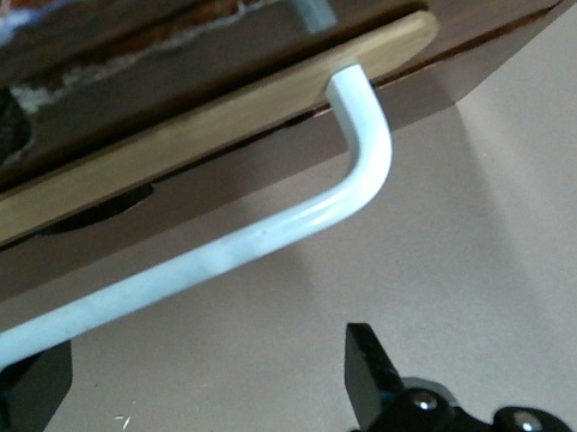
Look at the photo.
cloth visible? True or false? false
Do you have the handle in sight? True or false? true
